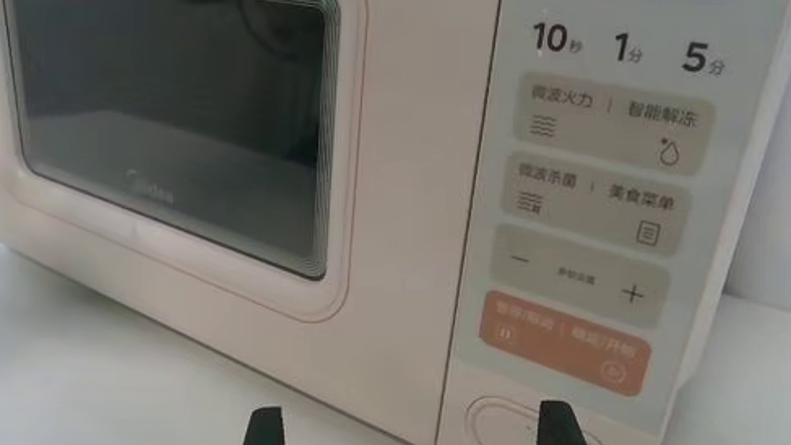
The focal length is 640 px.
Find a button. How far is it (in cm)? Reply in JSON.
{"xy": [618, 288], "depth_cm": 21.3}
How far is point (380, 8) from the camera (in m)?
0.231
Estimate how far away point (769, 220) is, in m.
0.464
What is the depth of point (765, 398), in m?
0.367
